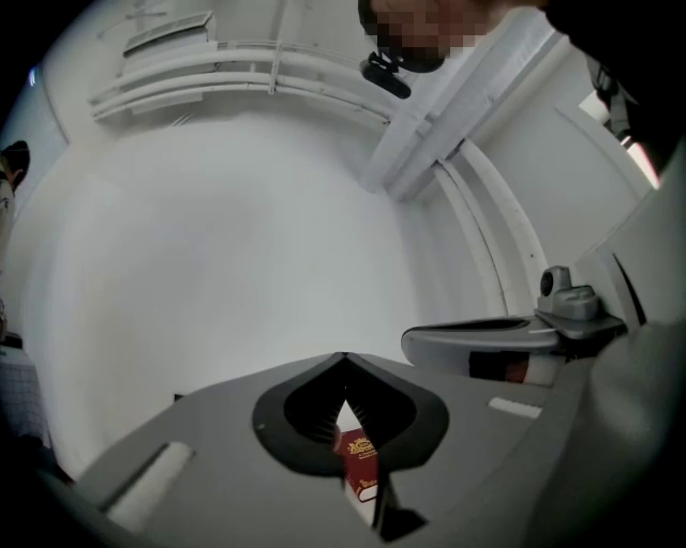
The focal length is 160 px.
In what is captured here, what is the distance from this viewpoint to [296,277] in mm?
590

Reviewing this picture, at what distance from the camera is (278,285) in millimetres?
557

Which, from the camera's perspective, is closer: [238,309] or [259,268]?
[238,309]

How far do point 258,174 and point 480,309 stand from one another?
1383 millimetres

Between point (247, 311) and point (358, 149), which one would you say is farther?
point (358, 149)

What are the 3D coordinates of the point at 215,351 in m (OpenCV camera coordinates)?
(-0.407, 0.252, 0.409)

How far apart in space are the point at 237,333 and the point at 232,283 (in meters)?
0.17

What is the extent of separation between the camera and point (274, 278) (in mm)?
561

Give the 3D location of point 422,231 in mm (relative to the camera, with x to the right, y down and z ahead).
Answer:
(517, -271, 970)

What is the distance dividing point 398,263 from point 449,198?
1.443 feet

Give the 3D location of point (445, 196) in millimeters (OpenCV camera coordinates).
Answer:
(719, -543, 965)

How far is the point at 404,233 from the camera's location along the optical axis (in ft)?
2.93

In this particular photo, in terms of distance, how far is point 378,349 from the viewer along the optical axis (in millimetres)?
596

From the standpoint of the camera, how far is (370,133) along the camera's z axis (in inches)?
52.51

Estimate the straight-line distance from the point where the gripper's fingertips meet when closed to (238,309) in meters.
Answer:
0.52

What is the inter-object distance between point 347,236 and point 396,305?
0.39 meters

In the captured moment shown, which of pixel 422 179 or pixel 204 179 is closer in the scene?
pixel 204 179

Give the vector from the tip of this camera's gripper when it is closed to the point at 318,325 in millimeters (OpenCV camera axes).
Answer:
(-94, 134, 446)

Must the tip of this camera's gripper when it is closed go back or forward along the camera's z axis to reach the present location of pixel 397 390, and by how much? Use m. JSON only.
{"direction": "back", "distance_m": 0.052}

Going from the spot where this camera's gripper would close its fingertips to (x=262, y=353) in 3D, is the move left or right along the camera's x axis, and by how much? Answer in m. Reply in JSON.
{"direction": "left", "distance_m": 0.270}

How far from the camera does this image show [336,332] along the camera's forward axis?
56.7 centimetres

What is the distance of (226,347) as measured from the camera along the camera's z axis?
427 millimetres

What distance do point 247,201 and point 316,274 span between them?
1.525 feet

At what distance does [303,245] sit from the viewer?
2.122 ft

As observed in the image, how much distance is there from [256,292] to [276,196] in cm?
46.4

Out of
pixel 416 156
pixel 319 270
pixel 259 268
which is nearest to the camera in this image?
pixel 259 268

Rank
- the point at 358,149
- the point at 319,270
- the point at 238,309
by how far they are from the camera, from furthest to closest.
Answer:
the point at 358,149
the point at 319,270
the point at 238,309
